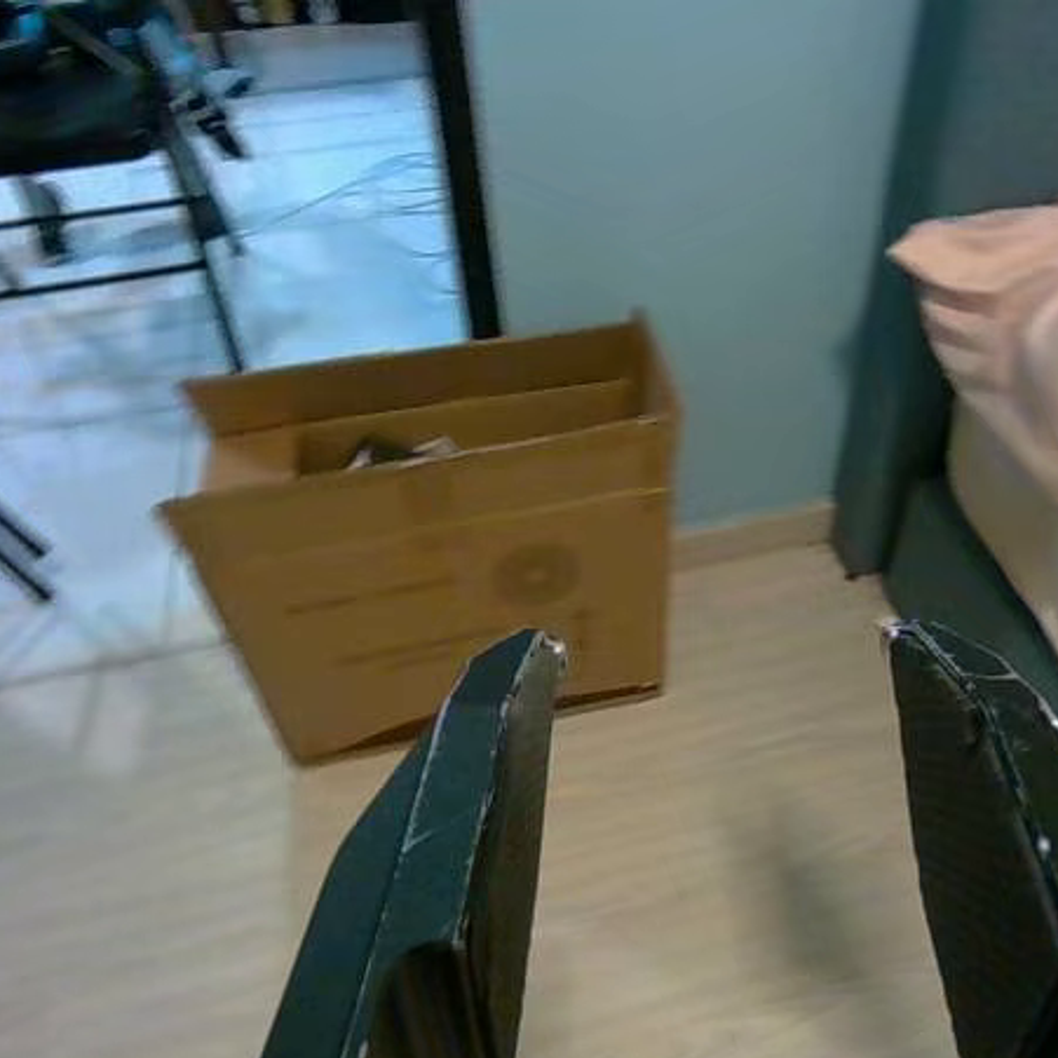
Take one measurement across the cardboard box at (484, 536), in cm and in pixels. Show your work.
True size ≈ 40.2 cm
Edge pixels: (203, 577), (669, 510)
Apparent size = √((669 - 203)² + (577 - 510)²) = 471 px
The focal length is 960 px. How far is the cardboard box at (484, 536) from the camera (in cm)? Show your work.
Distance from the camera = focal length × true size / apparent size = 960 × 40.2 / 471 = 81.9 cm
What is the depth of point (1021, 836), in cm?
7.4
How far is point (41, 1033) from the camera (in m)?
0.852
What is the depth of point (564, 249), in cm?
88.1
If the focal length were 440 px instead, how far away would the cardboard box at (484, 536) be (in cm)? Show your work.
Distance from the camera = focal length × true size / apparent size = 440 × 40.2 / 471 = 37.6 cm
